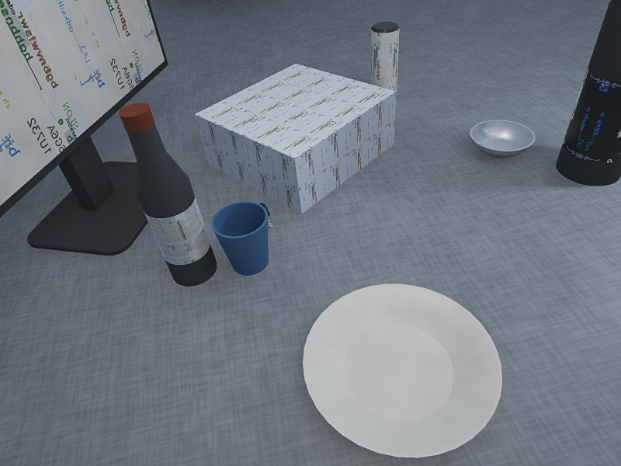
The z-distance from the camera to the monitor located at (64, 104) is twenty-four inches.
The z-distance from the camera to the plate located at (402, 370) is eighteen inches.
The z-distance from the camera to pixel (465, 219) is twenty-five inches.
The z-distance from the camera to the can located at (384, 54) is thirty-four inches.
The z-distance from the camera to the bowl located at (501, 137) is thirty inches.
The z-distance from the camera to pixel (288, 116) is twenty-seven inches.
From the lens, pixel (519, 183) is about twenty-six inches away.
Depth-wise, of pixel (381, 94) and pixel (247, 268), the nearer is pixel (247, 268).
